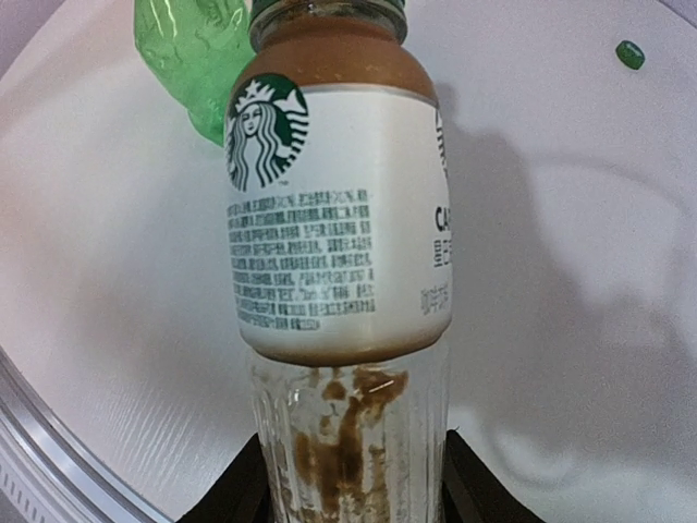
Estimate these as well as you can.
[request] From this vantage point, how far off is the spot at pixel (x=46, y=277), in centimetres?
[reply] 23.1 cm
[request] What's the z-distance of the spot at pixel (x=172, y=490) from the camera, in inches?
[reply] 7.6 in
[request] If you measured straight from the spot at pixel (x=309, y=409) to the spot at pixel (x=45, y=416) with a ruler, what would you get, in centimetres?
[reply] 29.0 cm
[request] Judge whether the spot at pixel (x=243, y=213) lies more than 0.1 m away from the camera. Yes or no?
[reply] no
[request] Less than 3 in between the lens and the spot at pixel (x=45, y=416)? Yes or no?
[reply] no
